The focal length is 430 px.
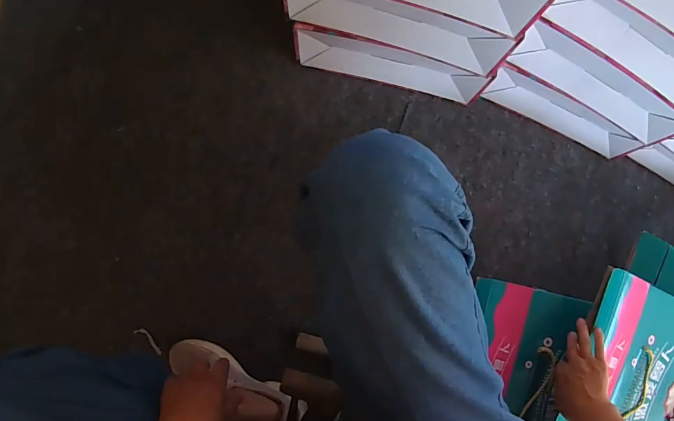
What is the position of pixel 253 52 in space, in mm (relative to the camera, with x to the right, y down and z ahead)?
(-157, -296, 745)

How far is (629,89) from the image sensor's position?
52.1 cm

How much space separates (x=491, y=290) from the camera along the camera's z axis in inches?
25.07

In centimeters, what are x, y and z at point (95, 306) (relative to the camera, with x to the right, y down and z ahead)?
(-43.7, 16.3, 66.3)

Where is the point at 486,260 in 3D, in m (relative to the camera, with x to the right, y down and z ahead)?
(0.258, 0.084, 0.704)

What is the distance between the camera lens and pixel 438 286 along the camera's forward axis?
0.861ft

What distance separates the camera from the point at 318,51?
695 millimetres

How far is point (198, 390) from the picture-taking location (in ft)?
1.336

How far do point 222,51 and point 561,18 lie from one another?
581mm

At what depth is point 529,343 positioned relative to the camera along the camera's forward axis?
0.608 m

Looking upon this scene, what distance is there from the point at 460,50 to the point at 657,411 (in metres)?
0.674

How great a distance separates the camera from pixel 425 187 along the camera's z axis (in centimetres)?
25.8

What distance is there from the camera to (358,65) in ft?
2.344

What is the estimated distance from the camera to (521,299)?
2.017ft

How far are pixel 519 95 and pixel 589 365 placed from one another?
480mm
